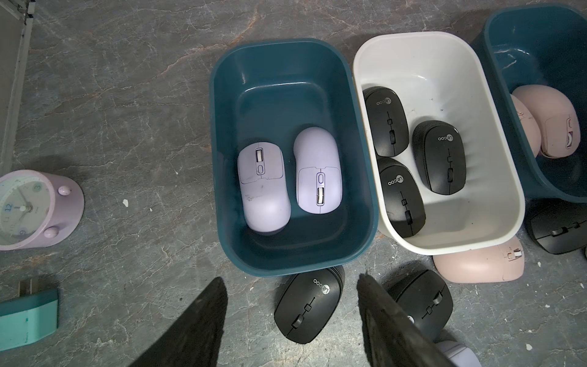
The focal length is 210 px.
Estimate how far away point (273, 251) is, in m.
0.256
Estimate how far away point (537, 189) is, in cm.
24.2
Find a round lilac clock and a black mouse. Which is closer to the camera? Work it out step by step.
Round lilac clock: at (52, 198), depth: about 23.1 cm
Black mouse: at (437, 143), depth: about 26.8 cm
Depths: 23.1 < 26.8
Closer: round lilac clock
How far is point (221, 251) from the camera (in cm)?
26.1
